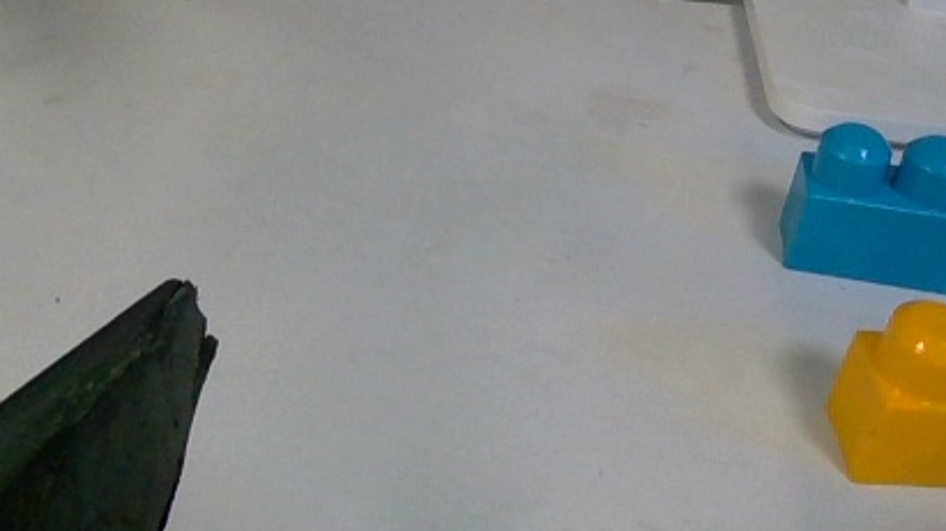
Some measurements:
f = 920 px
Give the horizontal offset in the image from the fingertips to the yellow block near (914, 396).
4.7 inches to the right
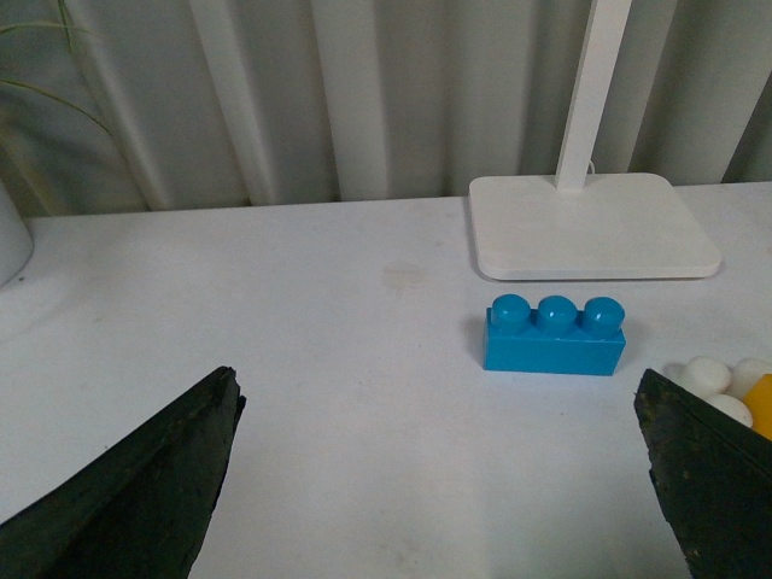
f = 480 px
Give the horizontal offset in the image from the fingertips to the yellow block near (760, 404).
9.0 inches to the right
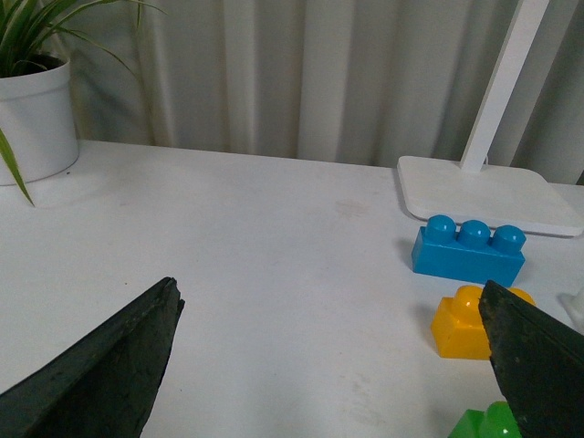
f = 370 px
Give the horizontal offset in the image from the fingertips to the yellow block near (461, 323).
4.7 inches to the right
